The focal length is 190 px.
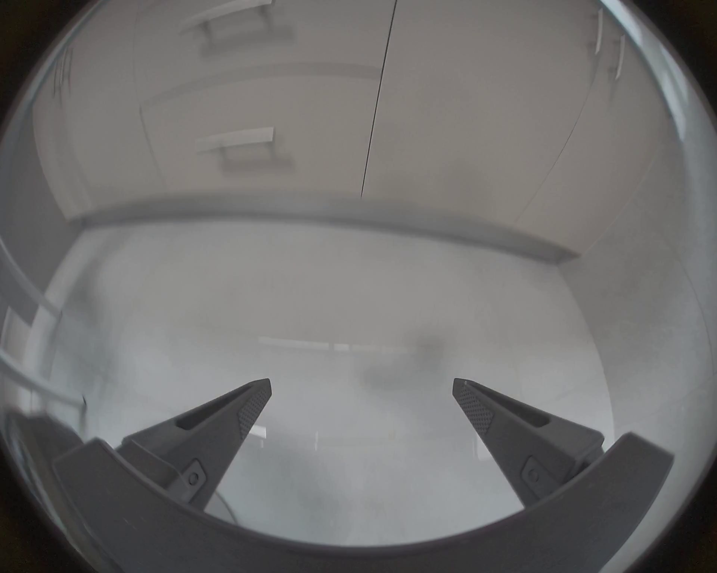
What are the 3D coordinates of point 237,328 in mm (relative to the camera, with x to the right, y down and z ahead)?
(-195, 67, 279)

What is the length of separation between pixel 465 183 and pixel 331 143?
0.260m

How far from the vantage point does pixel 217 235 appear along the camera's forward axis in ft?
1.294

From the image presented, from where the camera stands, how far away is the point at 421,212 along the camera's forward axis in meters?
0.431

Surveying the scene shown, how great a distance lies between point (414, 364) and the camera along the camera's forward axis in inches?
11.35

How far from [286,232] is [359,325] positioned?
27.9cm

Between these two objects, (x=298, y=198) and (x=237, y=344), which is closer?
(x=237, y=344)

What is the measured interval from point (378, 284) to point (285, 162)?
28.6 centimetres

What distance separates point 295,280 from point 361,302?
12.8 centimetres

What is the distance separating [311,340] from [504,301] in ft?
1.444

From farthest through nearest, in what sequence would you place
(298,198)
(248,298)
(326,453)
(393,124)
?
(298,198)
(248,298)
(393,124)
(326,453)

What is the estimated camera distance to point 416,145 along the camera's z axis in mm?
270

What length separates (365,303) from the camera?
1.123ft

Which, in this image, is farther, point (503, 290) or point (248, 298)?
point (503, 290)

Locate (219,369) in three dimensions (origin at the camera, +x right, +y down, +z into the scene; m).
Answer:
(-0.206, 0.122, 0.237)

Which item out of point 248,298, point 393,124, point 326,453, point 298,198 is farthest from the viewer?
point 298,198

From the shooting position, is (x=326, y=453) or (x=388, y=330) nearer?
(x=326, y=453)

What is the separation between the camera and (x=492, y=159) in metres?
0.269

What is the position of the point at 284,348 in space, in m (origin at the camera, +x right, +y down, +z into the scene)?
(-0.111, 0.092, 0.275)

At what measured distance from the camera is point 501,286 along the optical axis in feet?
1.393

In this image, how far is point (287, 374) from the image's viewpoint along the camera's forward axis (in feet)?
0.832

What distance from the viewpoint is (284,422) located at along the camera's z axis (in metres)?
0.215

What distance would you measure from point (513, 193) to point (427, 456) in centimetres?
50.7
